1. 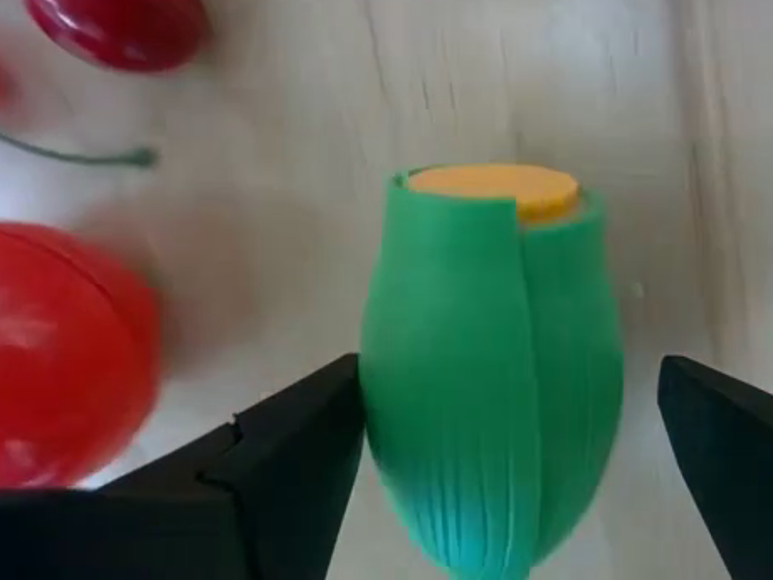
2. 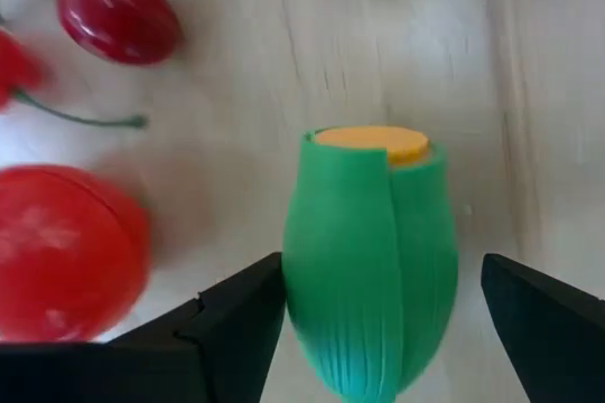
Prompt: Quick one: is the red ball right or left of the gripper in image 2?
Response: Left

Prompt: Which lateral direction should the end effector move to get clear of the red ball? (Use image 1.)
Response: Right

